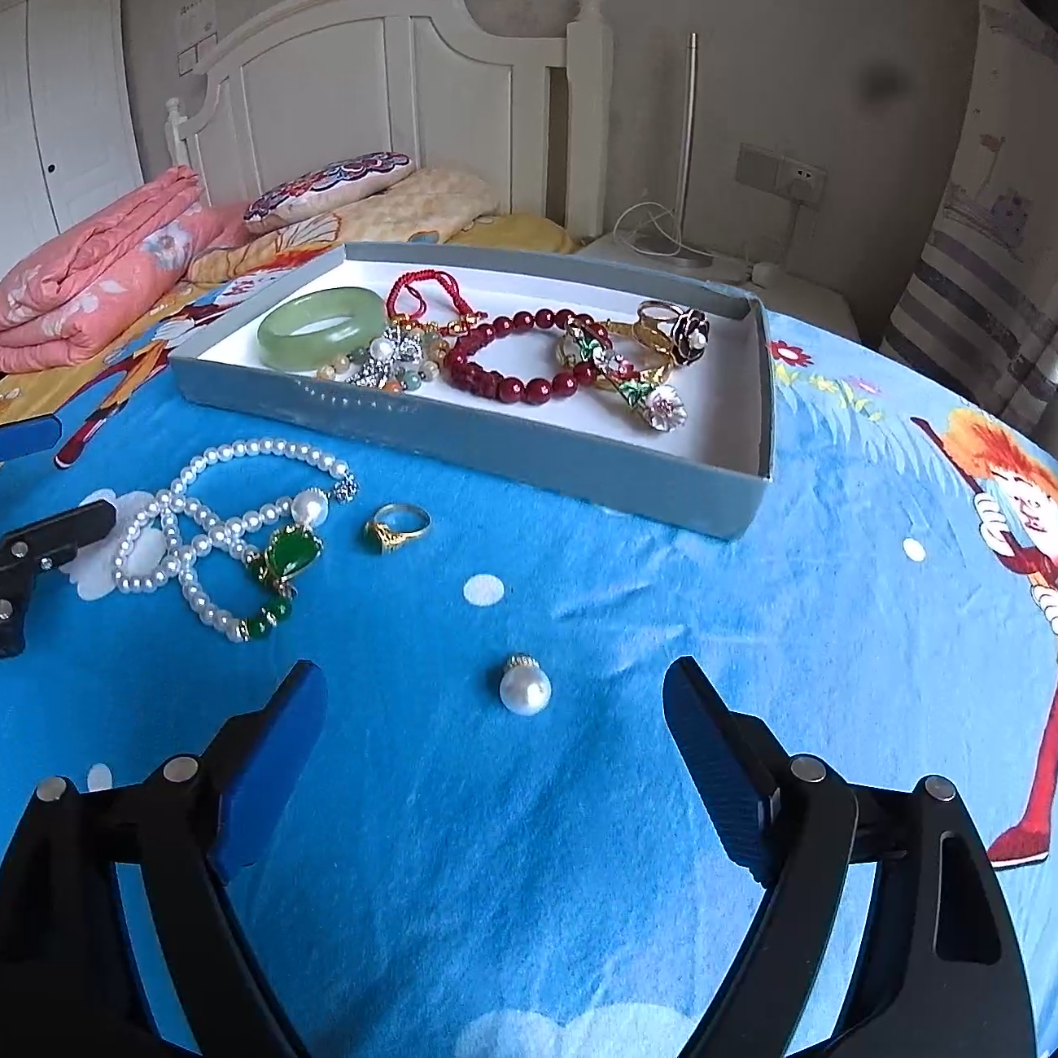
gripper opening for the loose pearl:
1.4 centimetres
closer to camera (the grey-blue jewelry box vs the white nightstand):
the grey-blue jewelry box
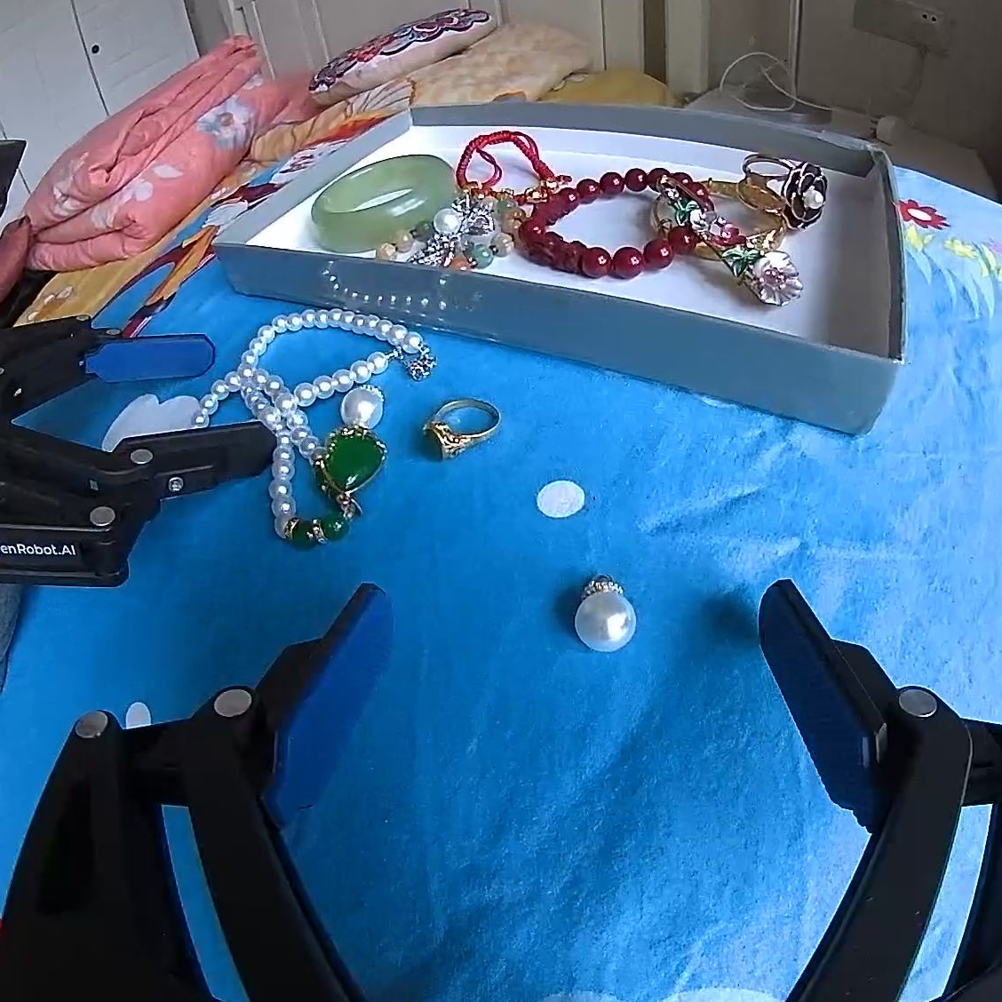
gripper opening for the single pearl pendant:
1.4 centimetres
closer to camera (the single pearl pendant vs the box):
the single pearl pendant
